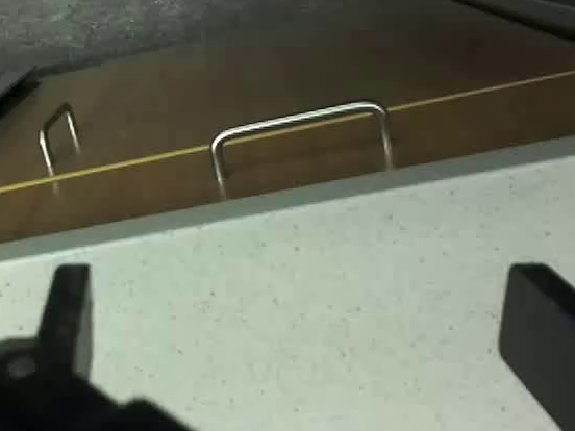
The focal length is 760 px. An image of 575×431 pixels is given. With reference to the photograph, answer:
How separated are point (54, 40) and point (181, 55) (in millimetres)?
265

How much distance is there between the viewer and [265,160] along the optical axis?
48.9cm

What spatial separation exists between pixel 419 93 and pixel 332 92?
86 millimetres

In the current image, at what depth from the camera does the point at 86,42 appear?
46.31 inches

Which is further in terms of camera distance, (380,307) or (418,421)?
(418,421)

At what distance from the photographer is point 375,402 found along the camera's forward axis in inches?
16.23

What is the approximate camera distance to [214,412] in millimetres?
409

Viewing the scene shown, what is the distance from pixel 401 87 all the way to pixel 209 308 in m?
0.292

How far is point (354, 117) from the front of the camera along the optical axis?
551 millimetres

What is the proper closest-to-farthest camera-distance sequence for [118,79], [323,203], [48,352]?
[48,352], [323,203], [118,79]

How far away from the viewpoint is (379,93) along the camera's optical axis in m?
0.607

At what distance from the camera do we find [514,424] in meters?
0.422

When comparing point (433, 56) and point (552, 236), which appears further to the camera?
point (433, 56)

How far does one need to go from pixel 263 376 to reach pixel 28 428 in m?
0.308

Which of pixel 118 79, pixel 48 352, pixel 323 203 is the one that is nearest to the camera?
pixel 48 352

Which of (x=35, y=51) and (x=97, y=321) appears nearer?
(x=97, y=321)

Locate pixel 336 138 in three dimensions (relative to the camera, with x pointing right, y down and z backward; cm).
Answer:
(3.0, -4.9, -50.1)

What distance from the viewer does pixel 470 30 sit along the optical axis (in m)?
0.776

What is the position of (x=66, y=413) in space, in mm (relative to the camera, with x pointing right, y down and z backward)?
(-29, 27, -99)

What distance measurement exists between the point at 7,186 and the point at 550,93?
384 millimetres

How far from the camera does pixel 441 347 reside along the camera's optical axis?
15.84 inches

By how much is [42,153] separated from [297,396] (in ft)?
1.166

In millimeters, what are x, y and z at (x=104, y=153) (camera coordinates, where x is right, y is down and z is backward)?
(-146, -50, -599)
